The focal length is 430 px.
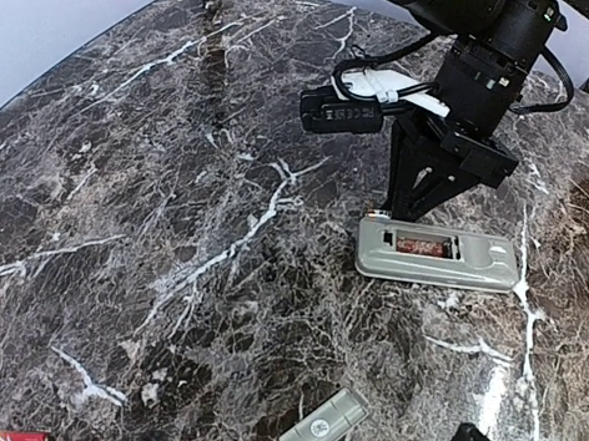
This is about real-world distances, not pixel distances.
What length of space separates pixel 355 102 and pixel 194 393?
0.697 ft

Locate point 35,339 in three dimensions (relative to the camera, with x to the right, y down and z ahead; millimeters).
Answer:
(-189, 86, 265)

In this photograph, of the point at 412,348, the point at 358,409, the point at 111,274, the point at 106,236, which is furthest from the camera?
the point at 106,236

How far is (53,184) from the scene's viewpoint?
1.166 ft

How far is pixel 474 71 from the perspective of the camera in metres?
0.250

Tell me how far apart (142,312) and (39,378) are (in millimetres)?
91

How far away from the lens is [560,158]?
421 millimetres

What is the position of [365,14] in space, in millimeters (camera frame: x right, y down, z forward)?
(107, -318, 601)

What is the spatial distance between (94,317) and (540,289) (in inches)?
13.84

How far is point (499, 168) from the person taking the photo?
0.859 ft

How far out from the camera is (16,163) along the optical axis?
37.0cm

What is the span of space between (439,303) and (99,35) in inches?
22.39

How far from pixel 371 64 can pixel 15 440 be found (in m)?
0.350

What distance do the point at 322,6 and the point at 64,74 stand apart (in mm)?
392

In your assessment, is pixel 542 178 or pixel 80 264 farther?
pixel 542 178

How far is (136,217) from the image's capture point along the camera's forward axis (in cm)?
33.8

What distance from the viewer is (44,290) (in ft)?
0.948

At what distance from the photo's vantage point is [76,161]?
0.375 metres

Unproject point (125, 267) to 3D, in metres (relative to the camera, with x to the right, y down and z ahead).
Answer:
(-0.129, 0.035, 0.308)

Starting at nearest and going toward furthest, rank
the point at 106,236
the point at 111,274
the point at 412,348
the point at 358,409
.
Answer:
1. the point at 358,409
2. the point at 412,348
3. the point at 111,274
4. the point at 106,236

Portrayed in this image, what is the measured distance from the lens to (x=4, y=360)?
9.88 inches

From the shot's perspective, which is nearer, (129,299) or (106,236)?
(129,299)

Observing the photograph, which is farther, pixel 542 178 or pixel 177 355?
pixel 542 178
